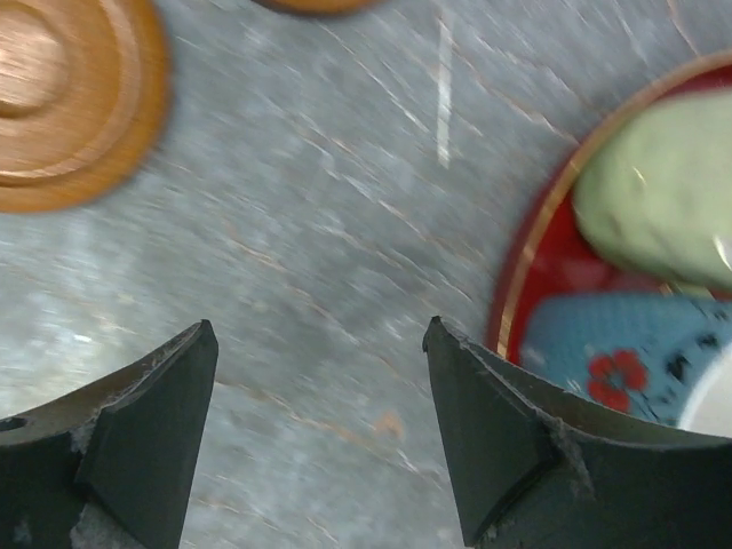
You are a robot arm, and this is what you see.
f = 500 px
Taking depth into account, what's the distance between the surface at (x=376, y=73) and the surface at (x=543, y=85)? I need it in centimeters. 8.9 centimeters
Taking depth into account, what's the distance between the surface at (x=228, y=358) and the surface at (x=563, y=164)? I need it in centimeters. 19.6 centimeters
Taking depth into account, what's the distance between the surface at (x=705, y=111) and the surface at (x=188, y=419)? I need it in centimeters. 22.8 centimeters
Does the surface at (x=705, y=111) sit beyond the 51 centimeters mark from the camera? no
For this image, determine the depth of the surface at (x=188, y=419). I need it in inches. 4.5 inches
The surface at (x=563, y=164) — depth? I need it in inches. 10.5 inches
